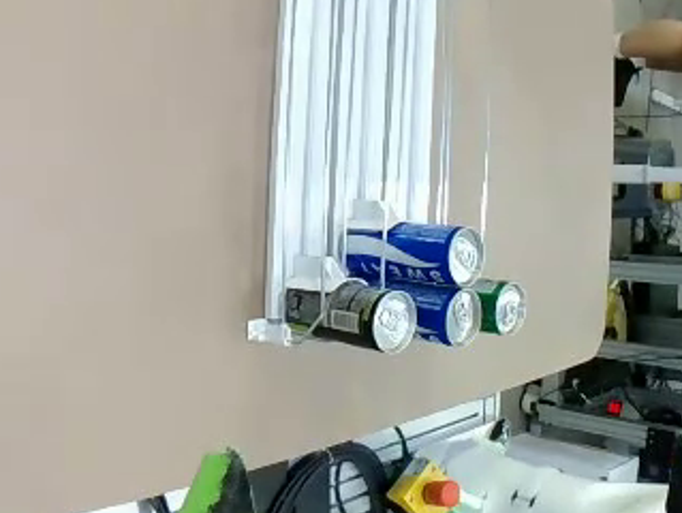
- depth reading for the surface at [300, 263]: 0.688 meters
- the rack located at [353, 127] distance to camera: 0.736 meters
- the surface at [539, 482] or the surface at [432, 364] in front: The surface at [432, 364]
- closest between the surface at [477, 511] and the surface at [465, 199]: The surface at [465, 199]
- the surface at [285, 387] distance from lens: 0.713 meters
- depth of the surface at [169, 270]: 0.613 meters
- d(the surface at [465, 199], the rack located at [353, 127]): 0.206 meters
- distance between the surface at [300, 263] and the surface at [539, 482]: 0.567 meters
